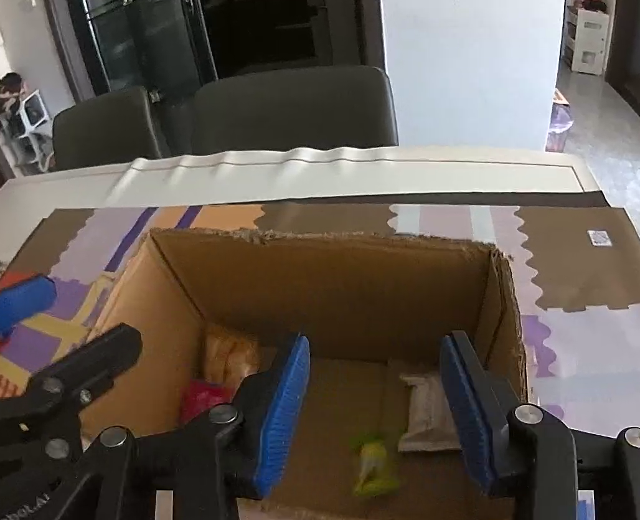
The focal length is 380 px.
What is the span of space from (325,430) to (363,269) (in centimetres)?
14.0

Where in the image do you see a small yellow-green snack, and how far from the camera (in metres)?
[376, 463], 0.245 metres

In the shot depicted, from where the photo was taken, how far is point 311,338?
0.299m

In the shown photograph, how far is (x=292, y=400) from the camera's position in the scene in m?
0.097

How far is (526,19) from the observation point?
2.927 ft

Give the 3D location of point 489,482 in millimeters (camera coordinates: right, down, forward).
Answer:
(31, 45, 61)

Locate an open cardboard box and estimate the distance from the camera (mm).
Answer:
(332, 270), 232 mm

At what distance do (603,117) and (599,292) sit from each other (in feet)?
7.980

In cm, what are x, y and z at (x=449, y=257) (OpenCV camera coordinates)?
(7.1, -0.1, 20.2)

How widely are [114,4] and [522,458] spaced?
194.0cm

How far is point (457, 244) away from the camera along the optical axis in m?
0.196

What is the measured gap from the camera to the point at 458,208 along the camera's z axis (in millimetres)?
440

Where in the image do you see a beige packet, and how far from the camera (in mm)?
(429, 410), 245 mm

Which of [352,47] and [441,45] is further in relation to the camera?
[352,47]

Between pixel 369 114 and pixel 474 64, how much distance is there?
2.495 ft

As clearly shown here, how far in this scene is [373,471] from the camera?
24.2 centimetres

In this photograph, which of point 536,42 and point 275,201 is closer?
point 275,201

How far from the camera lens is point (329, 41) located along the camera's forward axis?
4.475ft

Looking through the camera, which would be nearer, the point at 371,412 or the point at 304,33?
the point at 371,412

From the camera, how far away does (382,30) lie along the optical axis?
1.056 metres
